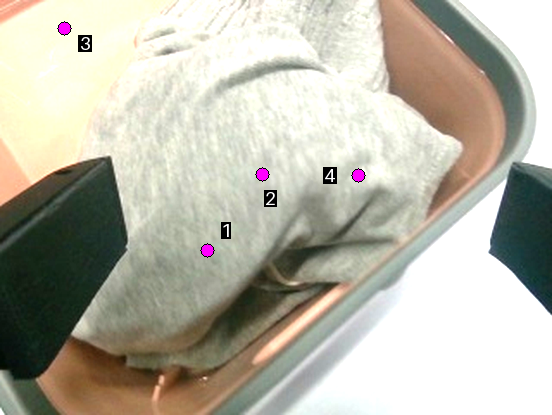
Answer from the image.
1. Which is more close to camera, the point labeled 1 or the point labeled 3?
The point labeled 1
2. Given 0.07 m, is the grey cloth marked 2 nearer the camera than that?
No
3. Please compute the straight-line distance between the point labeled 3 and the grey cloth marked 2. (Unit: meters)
Roughly 0.203 m
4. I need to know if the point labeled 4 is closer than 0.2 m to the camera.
Yes
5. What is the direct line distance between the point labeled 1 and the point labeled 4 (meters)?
Roughly 0.053 m
